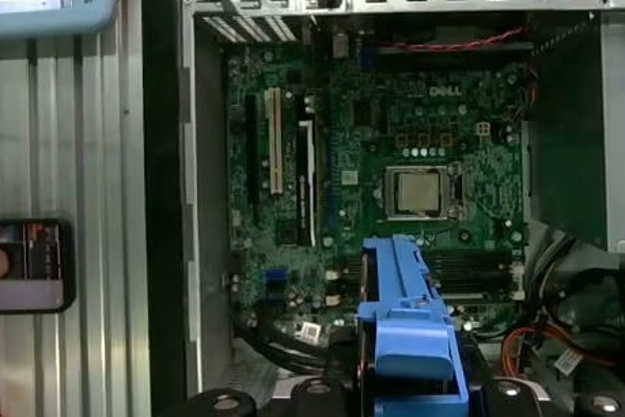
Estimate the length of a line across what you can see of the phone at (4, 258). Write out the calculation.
Physical size ≈ 7.8 cm
Edges: (4, 220), (6, 313)
Size in the image = √((6 - 4)² + (313 - 220)²) = 93 px
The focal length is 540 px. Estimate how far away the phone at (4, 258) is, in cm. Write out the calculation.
Depth = focal length × physical size / size in the image = 540 × 7.8 / 93 = 45.3 cm
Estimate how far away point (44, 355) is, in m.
0.460
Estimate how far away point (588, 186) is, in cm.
33.2
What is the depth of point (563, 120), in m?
0.373
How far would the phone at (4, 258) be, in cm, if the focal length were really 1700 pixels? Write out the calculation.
Depth = focal length × physical size / size in the image = 1700 × 7.8 / 93 = 142.6 cm
